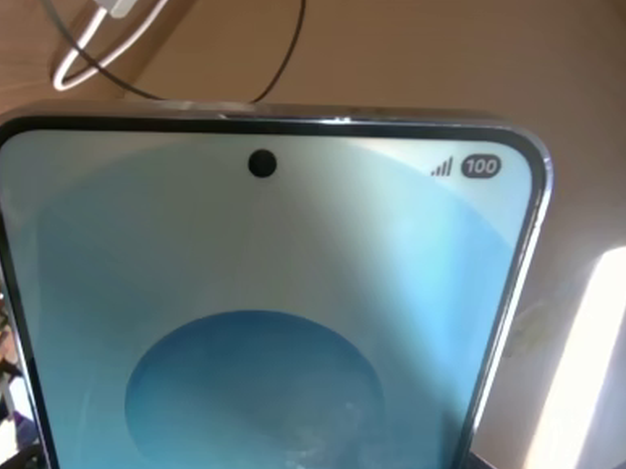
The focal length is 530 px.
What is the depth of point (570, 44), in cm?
74.2
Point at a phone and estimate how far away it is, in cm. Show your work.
Position in the image: (262, 256)
Edges: (18, 341), (502, 341)
Apparent size = 502 - 18 = 484 px
Real size ~ 6.9 cm
Depth = focal length * real size / apparent size = 530 * 6.9 / 484 = 7.6 cm
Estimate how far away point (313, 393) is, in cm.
7.9
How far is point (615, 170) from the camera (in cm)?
81.3
